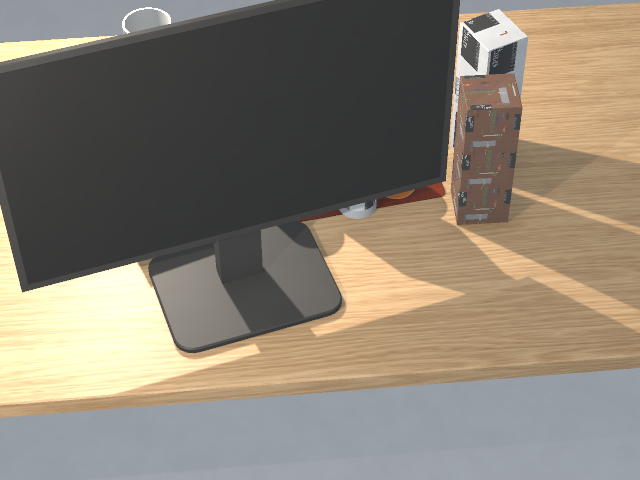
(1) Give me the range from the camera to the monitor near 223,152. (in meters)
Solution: about 1.62 meters
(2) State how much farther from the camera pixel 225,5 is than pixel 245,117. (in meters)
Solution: about 1.95 meters
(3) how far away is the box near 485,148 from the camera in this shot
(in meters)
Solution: about 1.77 meters
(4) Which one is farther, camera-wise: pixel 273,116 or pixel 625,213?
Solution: pixel 625,213
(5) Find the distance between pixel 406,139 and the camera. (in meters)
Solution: about 1.71 meters
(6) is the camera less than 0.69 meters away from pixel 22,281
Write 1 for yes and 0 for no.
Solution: 0
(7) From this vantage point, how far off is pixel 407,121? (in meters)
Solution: about 1.68 meters
